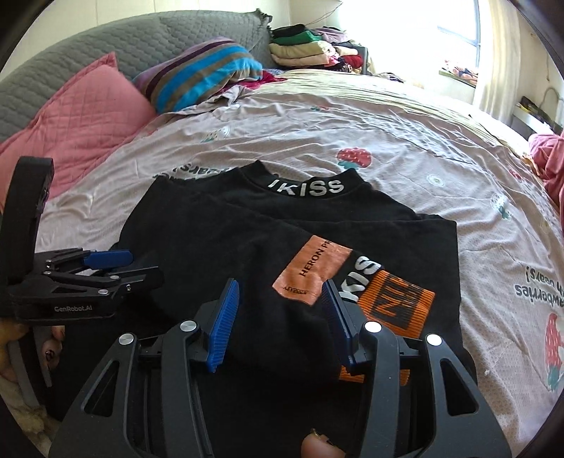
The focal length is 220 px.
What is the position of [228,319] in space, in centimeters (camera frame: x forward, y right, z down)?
(9.4, -2.4, 4.1)

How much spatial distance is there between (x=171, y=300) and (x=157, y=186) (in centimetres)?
18.5

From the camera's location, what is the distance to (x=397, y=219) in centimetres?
21.6

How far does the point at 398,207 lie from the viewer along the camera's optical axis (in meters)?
0.23

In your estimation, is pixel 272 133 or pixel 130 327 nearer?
pixel 130 327

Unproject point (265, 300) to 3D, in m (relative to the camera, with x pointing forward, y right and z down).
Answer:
(0.158, -0.011, 0.053)

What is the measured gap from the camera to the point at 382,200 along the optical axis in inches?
9.37

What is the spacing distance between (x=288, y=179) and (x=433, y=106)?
0.91 m

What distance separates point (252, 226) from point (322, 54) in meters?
1.78

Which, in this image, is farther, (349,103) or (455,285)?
(349,103)

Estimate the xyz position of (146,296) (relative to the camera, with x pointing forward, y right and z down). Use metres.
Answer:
(0.156, -0.116, 0.057)

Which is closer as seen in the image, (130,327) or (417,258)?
(130,327)

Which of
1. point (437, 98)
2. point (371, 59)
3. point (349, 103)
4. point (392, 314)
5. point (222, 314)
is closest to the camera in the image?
point (222, 314)

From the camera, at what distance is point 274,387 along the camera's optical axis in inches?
4.55

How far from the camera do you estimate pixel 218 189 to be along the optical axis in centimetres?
27.1

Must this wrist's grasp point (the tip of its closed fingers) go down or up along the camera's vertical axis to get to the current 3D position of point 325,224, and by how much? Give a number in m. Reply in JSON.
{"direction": "up", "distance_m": 0.044}

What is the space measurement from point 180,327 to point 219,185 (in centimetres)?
22.9

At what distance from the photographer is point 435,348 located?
0.186 feet

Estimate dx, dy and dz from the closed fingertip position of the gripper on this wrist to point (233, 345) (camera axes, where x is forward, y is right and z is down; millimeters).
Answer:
(0, -33, 41)

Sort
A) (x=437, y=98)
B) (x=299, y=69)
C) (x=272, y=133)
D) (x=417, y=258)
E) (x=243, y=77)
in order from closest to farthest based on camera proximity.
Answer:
(x=417, y=258) → (x=272, y=133) → (x=243, y=77) → (x=437, y=98) → (x=299, y=69)

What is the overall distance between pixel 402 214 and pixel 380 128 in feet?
0.96

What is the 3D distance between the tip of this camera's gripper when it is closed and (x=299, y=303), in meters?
0.03

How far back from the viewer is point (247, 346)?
0.424ft

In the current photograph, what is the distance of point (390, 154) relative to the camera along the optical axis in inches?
13.11

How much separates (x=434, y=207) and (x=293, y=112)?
39.3 centimetres

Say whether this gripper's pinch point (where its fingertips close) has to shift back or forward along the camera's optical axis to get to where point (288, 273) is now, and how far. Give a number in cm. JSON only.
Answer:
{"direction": "forward", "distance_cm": 4.6}

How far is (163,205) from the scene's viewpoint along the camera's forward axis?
233mm
